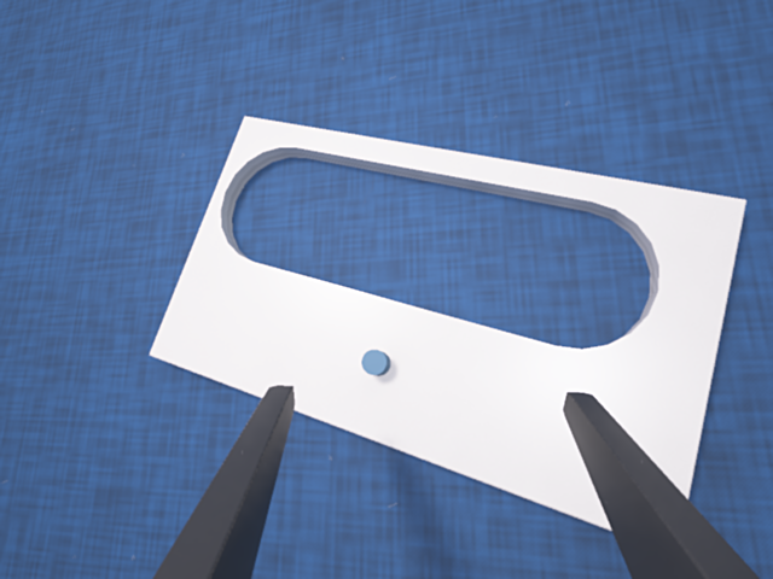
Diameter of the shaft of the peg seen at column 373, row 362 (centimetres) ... 0.8
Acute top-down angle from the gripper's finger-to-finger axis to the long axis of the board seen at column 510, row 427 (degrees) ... 17
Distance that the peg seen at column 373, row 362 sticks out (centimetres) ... 0.6
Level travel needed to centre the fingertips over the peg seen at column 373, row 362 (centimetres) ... 2.4
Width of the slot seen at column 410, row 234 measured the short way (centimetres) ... 4.9
